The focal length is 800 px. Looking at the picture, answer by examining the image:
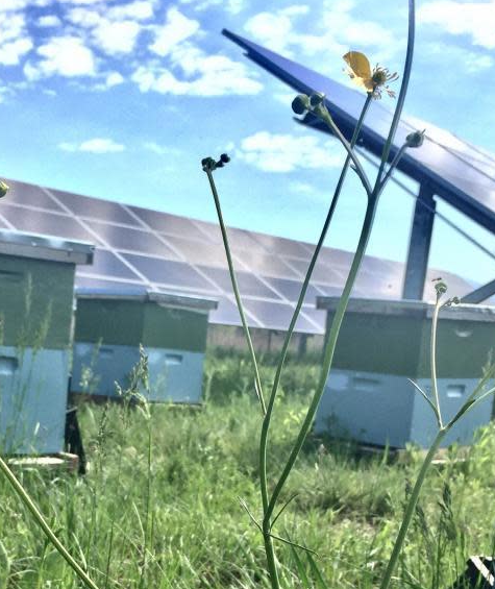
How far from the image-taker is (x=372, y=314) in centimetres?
544

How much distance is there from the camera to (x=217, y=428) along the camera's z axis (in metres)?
4.95

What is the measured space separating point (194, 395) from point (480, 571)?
5210 millimetres

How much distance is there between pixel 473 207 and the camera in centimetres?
540

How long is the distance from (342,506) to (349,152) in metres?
3.09

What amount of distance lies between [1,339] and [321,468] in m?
1.73

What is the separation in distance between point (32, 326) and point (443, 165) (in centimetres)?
354

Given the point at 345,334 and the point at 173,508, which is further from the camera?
the point at 345,334

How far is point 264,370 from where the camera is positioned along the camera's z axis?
845cm

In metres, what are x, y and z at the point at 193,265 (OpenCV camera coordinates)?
(-0.95, -0.50, 14.01)

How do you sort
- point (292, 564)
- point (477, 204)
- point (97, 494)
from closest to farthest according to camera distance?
1. point (97, 494)
2. point (292, 564)
3. point (477, 204)

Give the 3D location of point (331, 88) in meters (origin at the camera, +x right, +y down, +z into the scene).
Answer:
(0.71, -1.75, 7.11)

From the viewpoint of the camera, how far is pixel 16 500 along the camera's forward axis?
2504 mm

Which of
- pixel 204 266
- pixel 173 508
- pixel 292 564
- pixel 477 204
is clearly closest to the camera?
pixel 292 564

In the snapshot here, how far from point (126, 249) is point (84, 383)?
1005 centimetres

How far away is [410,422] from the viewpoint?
5182 millimetres

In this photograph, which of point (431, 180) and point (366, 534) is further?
point (431, 180)

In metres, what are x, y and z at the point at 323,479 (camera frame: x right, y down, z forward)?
(0.37, 0.89, 3.84)

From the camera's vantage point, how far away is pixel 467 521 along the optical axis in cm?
323

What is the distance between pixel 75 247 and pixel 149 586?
206 cm

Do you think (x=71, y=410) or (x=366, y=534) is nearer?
(x=366, y=534)

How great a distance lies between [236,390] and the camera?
738 cm

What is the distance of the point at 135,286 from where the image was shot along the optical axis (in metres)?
11.3
